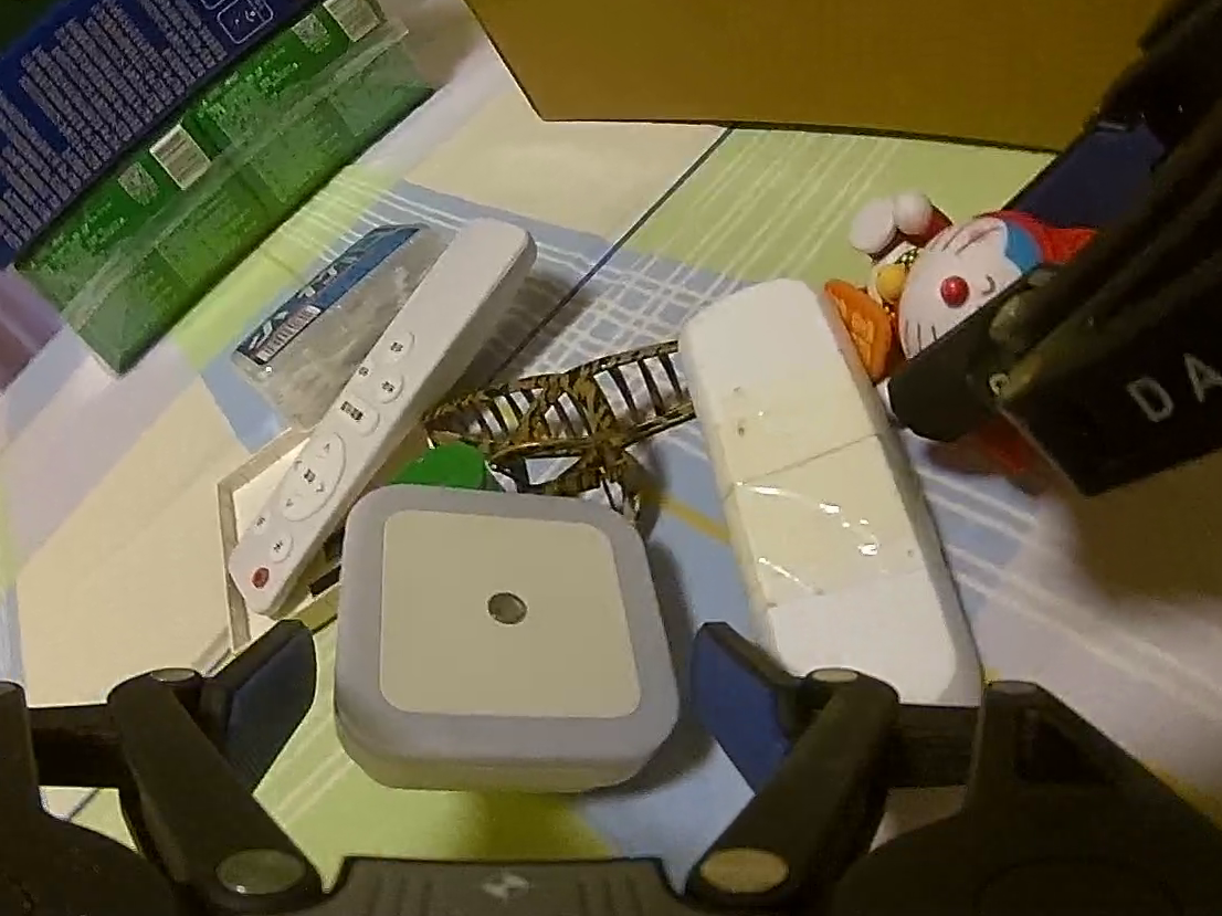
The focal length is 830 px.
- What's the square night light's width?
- Roughly 6 cm.
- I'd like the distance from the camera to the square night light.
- Roughly 14 cm.
